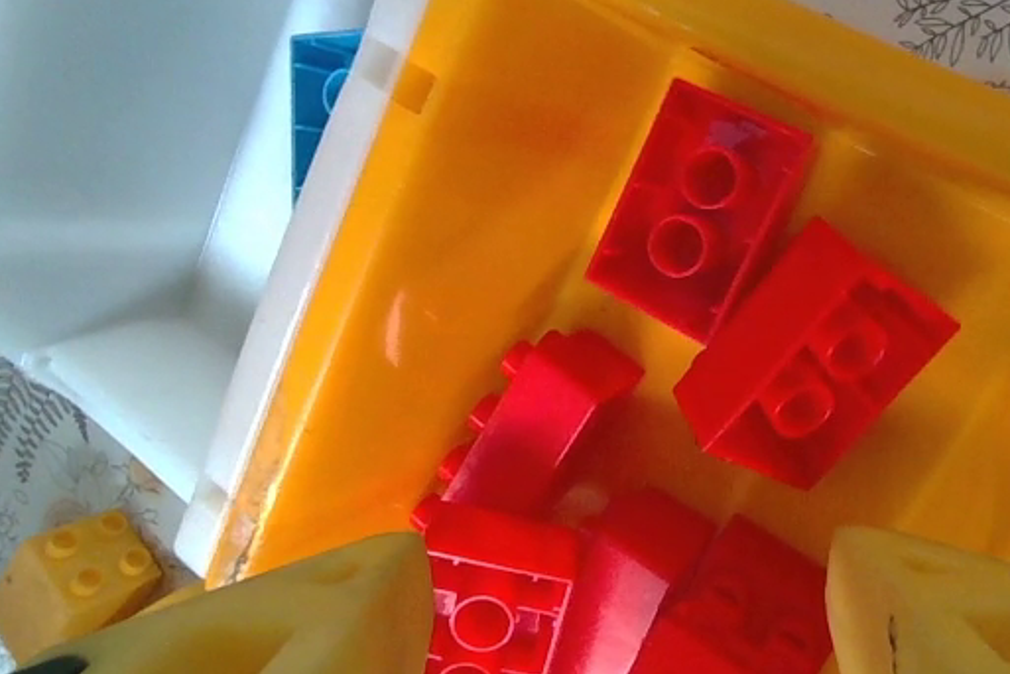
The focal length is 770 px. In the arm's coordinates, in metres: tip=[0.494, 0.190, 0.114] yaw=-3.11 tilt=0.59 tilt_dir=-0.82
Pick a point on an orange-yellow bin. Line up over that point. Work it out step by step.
Orange-yellow bin: pixel (477, 95)
Spot straight below the gripper: (742, 460)
Offset right in the image ~ -0.035 m
Offset up in the image ~ 0.065 m
Image right, in the arm's axes = (cos(yaw), sin(yaw)) = (cos(-3.11), sin(-3.11)) = (-1.000, -0.032)
Image up, in the arm's axes = (-sin(yaw), cos(yaw)) = (0.032, -1.000)
Move = offset right * image right + offset up * image up = -0.035 * (-1.000, -0.032) + 0.065 * (0.032, -1.000) = (0.037, -0.064) m
Goal = tip + move = (0.494, 0.190) + (0.037, -0.064) = (0.531, 0.126) m
Length of the move = sqrt(0.037**2 + (-0.064)**2) = 0.074 m
Lined up to begin with (within 0.02 m)? 0.074 >= 0.02, so no
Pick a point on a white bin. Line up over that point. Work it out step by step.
White bin: pixel (162, 36)
Spot straight below the gripper: (742, 460)
Offset right in the image ~ -0.150 m
Offset up in the image ~ 0.099 m
Image right, in the arm's axes = (cos(yaw), sin(yaw)) = (cos(-3.11), sin(-3.11)) = (-1.000, -0.032)
Image up, in the arm's axes = (-sin(yaw), cos(yaw)) = (0.032, -1.000)
Move = offset right * image right + offset up * image up = -0.150 * (-1.000, -0.032) + 0.099 * (0.032, -1.000) = (0.153, -0.094) m
Goal = tip + move = (0.494, 0.190) + (0.153, -0.094) = (0.647, 0.096) m
Length of the move = sqrt(0.153**2 + (-0.094)**2) = 0.180 m
Lined up to begin with (within 0.02 m)? 0.180 >= 0.02, so no
